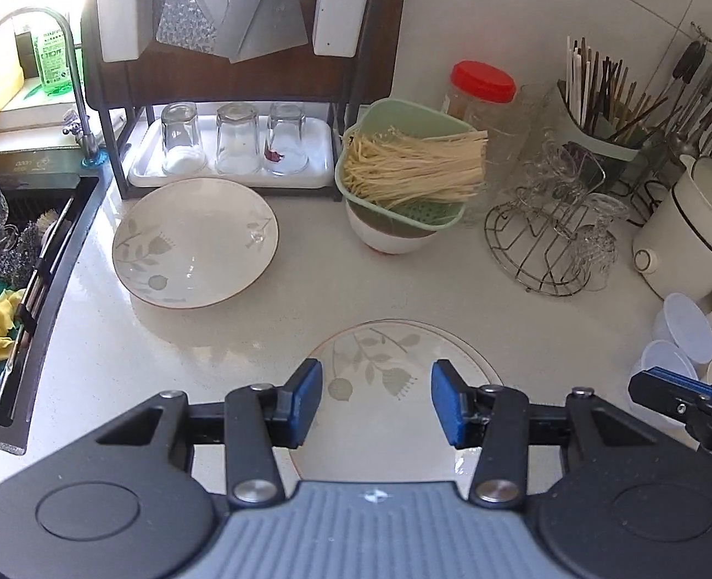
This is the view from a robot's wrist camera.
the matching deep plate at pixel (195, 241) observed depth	0.440 m
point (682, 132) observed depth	0.498 m
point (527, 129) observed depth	0.502 m
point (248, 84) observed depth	0.445 m
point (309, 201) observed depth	0.509 m
